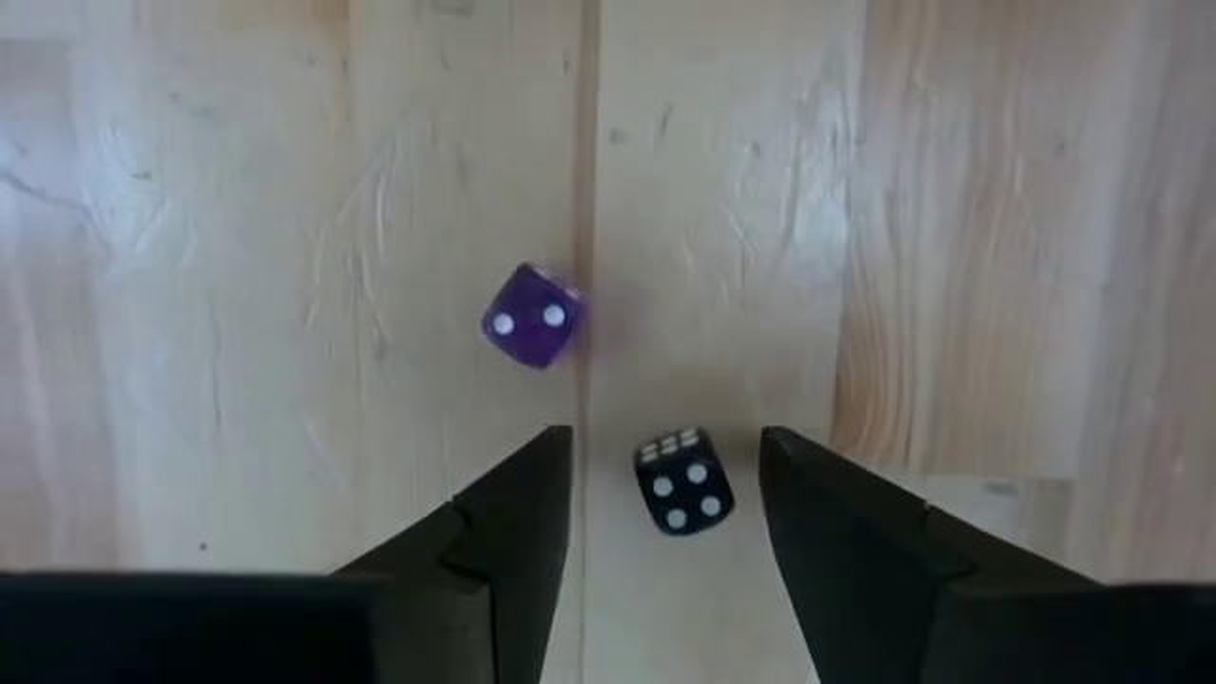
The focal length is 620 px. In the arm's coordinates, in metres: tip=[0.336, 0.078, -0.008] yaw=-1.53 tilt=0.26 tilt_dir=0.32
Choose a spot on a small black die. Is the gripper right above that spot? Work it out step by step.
Small black die: pixel (683, 483)
Spot straight below the gripper: (669, 449)
Error right in the image: about 0.002 m
Error up in the image: about -0.004 m
Image right, in the arm's axes = (cos(yaw), sin(yaw)) = (cos(-1.53), sin(-1.53)) = (0.041, -0.999)
Image up, in the arm's axes = (-sin(yaw), cos(yaw)) = (0.999, 0.041)
Move = error right * image right + error up * image up = 0.002 * (0.041, -0.999) + (-0.004) * (0.999, 0.041) = (-0.004, -0.002) m
Target = tip + move = (0.336, 0.078) + (-0.004, -0.002) = (0.332, 0.076) m
Length of the move = sqrt((-0.004)^2 + (-0.002)^2) = 0.004 m
Lined up (within 0.02 m)? 0.004 < 0.02, so yes
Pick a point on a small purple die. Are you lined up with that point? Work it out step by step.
Small purple die: pixel (532, 318)
Spot straight below the gripper: (669, 449)
Error right in the image: about -0.023 m
Error up in the image: about 0.023 m
Image right, in the arm's axes = (cos(yaw), sin(yaw)) = (cos(-1.53), sin(-1.53)) = (0.041, -0.999)
Image up, in the arm's axes = (-sin(yaw), cos(yaw)) = (0.999, 0.041)
Move = error right * image right + error up * image up = -0.023 * (0.041, -0.999) + 0.023 * (0.999, 0.041) = (0.022, 0.024) m
Target = tip + move = (0.336, 0.078) + (0.022, 0.024) = (0.358, 0.102) m
Length of the move = sqrt(0.022^2 + 0.024^2) = 0.033 m
Lined up (within 0.02 m)? 0.033 >= 0.02, so no
